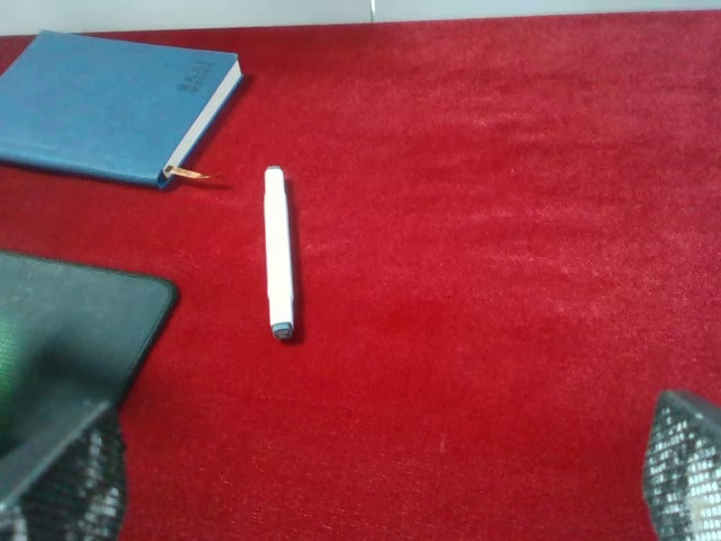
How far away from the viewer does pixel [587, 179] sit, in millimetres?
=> Around 505 millimetres.
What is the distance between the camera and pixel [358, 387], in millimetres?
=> Around 412 millimetres.
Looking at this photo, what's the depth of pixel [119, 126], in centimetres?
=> Around 56.3 centimetres.
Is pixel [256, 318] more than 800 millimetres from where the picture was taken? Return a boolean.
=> False
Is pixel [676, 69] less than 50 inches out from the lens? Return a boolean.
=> True
